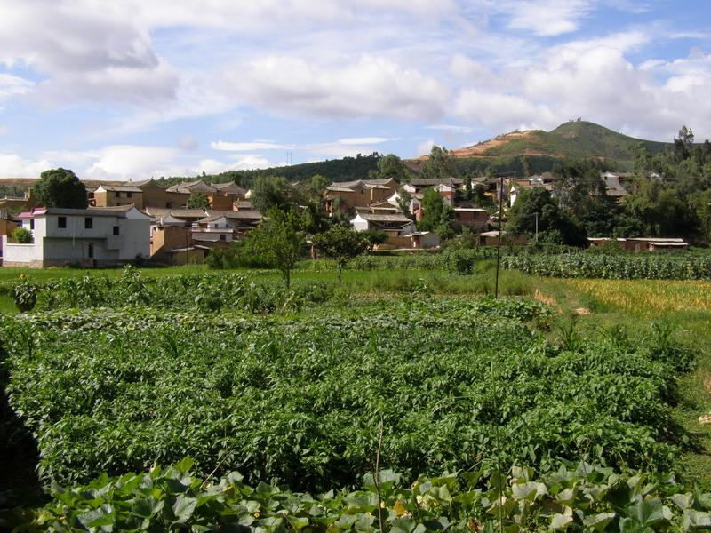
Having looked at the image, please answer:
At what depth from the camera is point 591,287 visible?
98.6ft

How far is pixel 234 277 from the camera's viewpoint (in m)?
23.5

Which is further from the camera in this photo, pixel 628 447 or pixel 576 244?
pixel 576 244

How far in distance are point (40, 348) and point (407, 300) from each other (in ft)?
41.8

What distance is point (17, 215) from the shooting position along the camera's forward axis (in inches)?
2408

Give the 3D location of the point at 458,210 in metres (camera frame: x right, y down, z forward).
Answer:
(11.09, -6.00, 72.44)

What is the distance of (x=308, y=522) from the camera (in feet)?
13.6

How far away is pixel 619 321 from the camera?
1730 cm

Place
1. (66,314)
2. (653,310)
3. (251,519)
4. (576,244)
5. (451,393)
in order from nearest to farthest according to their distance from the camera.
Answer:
(251,519)
(451,393)
(66,314)
(653,310)
(576,244)

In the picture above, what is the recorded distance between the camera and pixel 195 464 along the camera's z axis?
243 inches

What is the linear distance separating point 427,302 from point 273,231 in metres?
7.90

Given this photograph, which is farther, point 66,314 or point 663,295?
point 663,295

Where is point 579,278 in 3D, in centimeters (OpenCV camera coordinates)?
(1274, 68, 3806)

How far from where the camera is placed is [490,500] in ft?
14.5

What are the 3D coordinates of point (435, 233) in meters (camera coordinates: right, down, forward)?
(7.93, -3.28, 66.06)

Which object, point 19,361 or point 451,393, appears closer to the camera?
point 451,393

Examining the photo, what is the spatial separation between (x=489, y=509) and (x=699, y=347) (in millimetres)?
10868

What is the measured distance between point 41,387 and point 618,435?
6.66m

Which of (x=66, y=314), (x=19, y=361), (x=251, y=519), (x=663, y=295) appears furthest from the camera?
(x=663, y=295)

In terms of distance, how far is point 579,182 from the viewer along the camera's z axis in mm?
70438

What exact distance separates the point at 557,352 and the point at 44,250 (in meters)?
43.0

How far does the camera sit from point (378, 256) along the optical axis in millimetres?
50094

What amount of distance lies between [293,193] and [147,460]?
6356 centimetres
